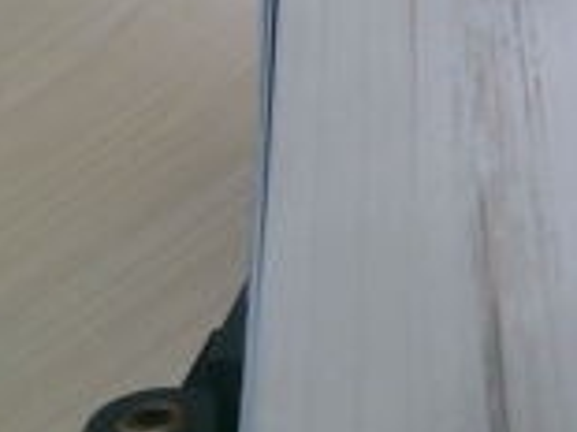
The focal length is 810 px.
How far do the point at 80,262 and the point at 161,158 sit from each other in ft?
0.19

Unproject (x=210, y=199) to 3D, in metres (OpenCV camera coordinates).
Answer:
(-0.032, -0.007, 0.357)

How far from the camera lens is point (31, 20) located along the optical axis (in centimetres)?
43.0

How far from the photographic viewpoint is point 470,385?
2.56 inches

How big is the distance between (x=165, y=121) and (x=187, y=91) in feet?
0.06

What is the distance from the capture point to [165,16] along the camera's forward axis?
1.354ft

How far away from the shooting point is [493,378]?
0.213ft

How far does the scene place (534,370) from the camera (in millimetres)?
65

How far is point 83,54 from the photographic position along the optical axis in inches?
16.22

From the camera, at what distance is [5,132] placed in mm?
400

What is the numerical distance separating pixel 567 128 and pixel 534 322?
19 mm

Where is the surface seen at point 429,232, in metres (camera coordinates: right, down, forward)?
(0.013, 0.002, 0.072)

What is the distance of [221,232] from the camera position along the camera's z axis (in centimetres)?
34.8

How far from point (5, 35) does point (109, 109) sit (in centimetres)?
7.9

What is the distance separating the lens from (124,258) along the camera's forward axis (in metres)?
0.35

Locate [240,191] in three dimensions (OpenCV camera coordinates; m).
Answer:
(-0.019, -0.010, 0.355)
